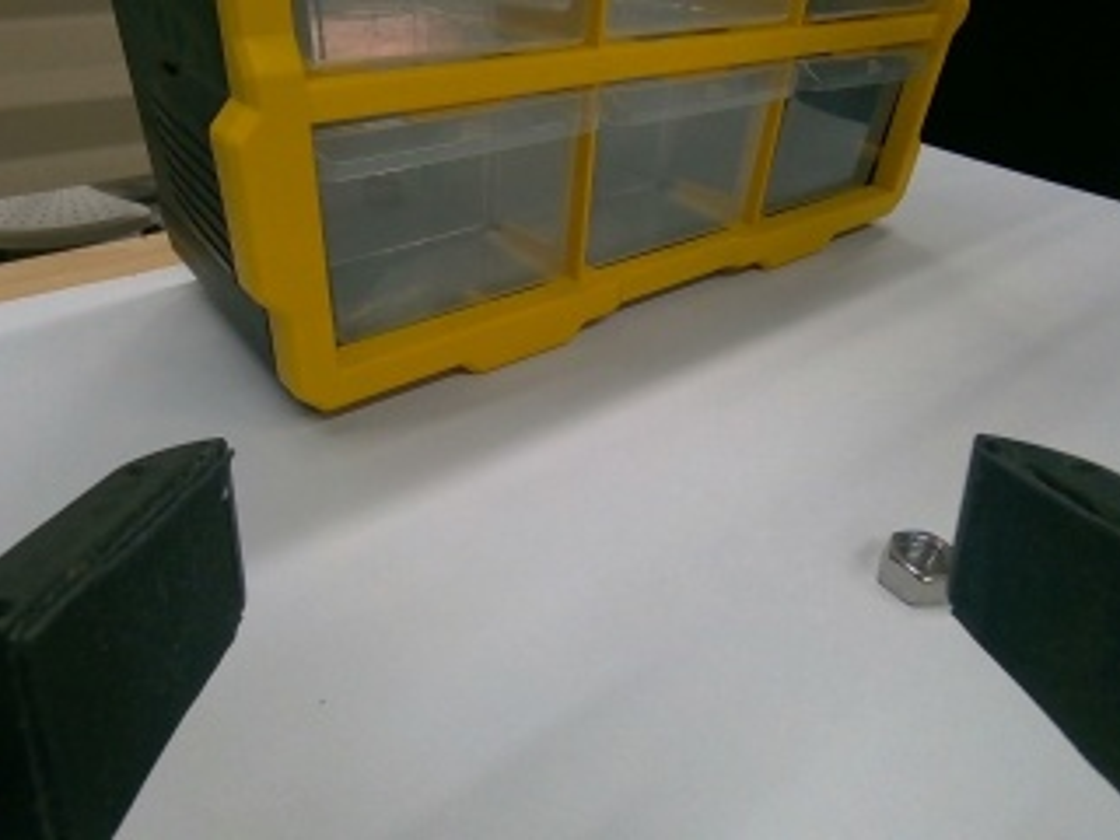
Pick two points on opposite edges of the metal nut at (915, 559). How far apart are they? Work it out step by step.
Physical span: about 2.1 cm
Edges: (915, 533), (915, 603)
Apparent span = 603 - 533 = 70 px
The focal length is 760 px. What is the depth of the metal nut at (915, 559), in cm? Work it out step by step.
Distance from the camera = focal length * physical span / apparent span = 760 * 2.1 / 70 = 22.8 cm
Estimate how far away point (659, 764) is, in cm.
18.4
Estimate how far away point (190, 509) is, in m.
0.081
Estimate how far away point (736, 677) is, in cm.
20.5
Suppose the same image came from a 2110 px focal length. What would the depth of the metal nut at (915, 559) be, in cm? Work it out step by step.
Distance from the camera = focal length * physical span / apparent span = 2110 * 2.1 / 70 = 63.3 cm
